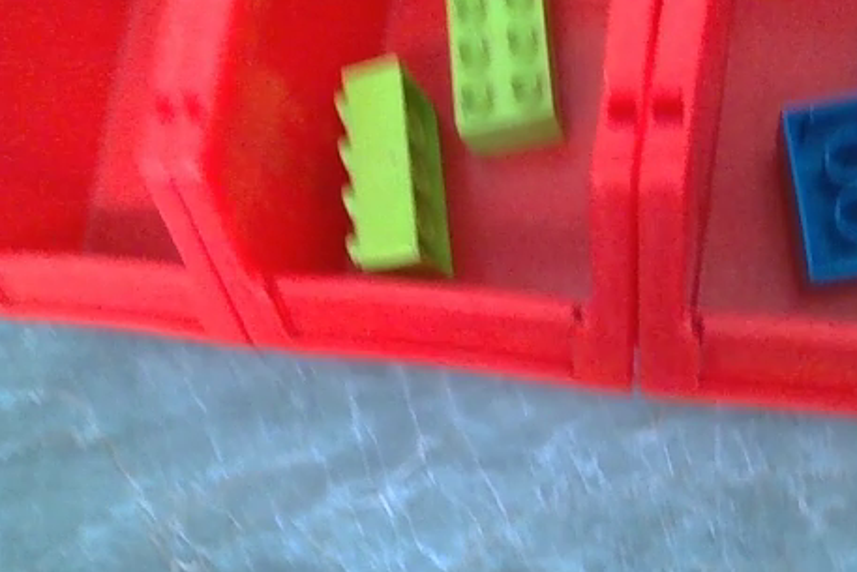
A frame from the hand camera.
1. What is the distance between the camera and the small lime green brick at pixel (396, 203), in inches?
8.6 in
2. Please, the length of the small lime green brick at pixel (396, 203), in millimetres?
68 mm
